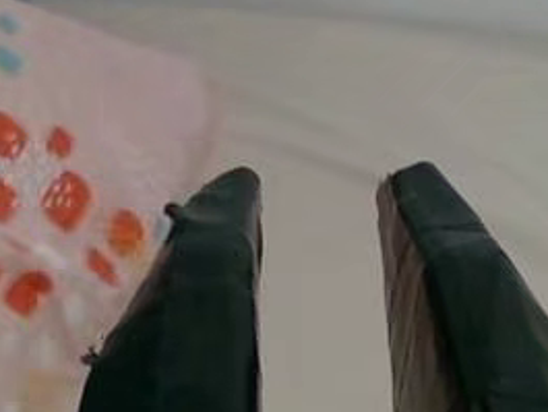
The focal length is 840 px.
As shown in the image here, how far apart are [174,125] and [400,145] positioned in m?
0.193

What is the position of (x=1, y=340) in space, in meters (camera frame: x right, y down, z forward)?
(-0.144, 0.070, 0.447)

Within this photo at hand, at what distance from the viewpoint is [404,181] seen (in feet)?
0.326

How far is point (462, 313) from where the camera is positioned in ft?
0.248

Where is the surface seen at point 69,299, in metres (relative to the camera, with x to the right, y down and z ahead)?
(-0.122, 0.054, 0.503)

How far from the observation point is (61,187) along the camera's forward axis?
20.75 inches

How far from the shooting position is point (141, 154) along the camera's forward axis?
60.4 centimetres

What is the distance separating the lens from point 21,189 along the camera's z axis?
1.644 feet

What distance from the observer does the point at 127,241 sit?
56.7 centimetres

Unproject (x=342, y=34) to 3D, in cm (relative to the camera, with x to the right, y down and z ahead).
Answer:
(6.9, -17.5, 84.6)

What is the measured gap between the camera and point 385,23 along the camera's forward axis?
86.8cm

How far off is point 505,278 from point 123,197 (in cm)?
50.7

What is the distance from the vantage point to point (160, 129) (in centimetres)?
63.6

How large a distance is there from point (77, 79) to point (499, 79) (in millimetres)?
408

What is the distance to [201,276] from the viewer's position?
7.7cm
